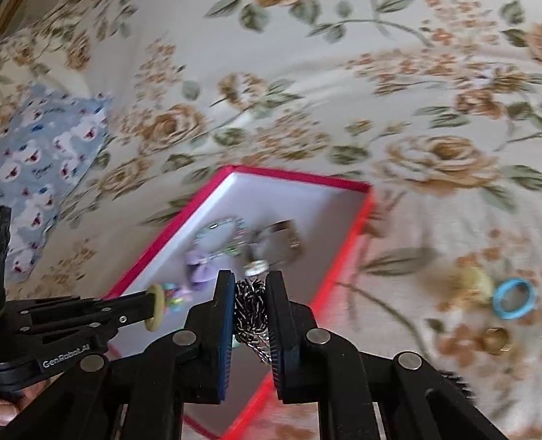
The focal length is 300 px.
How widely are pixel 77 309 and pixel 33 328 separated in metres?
0.060

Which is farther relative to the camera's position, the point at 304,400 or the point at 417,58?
the point at 417,58

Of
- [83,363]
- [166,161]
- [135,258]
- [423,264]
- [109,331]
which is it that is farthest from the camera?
[166,161]

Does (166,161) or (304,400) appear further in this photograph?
(166,161)

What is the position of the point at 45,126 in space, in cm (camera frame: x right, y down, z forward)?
(-56.7, -22.9, 58.1)

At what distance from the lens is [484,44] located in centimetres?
36.8

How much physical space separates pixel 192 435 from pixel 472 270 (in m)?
0.262

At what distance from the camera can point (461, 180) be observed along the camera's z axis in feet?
0.955

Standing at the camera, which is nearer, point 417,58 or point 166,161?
point 417,58

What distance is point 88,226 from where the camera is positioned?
1.709 feet

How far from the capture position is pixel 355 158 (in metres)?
0.384

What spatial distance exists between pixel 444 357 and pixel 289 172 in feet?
0.899

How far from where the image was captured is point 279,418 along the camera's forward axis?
0.195 metres

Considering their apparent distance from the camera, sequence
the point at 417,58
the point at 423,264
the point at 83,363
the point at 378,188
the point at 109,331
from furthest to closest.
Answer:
the point at 417,58 > the point at 378,188 > the point at 423,264 > the point at 109,331 > the point at 83,363

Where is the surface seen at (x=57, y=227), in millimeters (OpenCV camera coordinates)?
(-507, 25, 592)

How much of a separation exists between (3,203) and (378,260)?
717mm

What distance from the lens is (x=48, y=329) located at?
14.0 centimetres

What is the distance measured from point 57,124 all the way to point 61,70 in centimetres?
25.0

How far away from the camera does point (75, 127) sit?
64.6 cm

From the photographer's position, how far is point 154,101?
2.052 ft

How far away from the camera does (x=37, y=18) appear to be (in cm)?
81.7

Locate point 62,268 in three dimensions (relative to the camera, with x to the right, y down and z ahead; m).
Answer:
(-0.387, 0.099, 0.464)

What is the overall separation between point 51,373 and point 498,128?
519 millimetres
